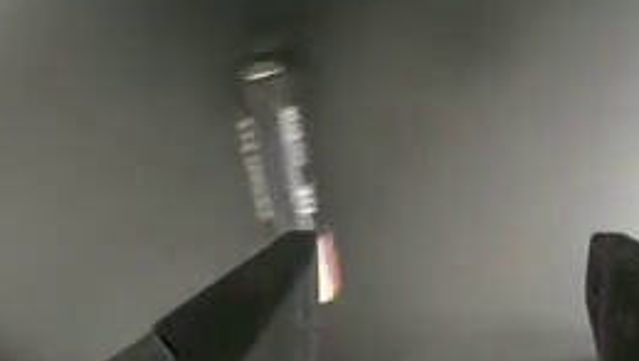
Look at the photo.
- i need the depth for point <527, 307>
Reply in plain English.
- Close to 7.2 in.
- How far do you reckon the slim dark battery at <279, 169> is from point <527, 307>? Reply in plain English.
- About 2.7 in apart.
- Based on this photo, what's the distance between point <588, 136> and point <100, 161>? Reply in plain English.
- Just about 3.8 in.
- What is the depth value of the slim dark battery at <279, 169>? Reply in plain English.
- I'd say 6.2 in.
